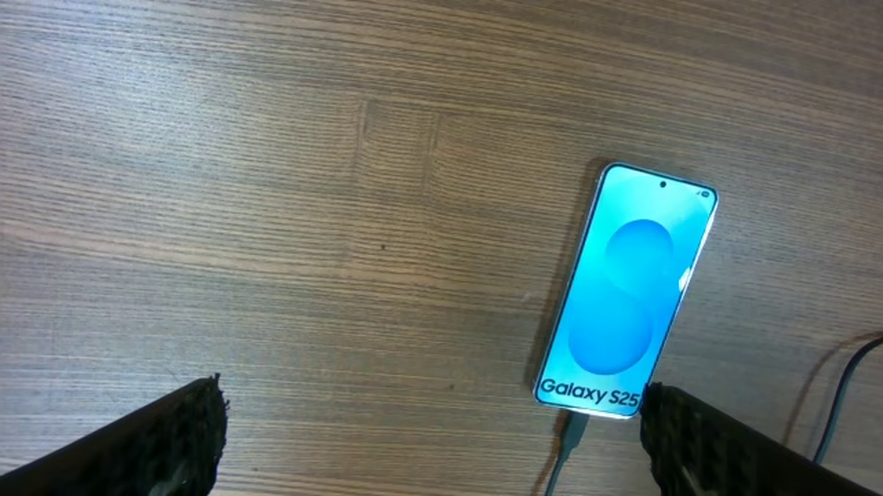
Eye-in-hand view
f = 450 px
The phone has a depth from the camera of 24.4 cm.
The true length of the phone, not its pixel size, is 14.4 cm.
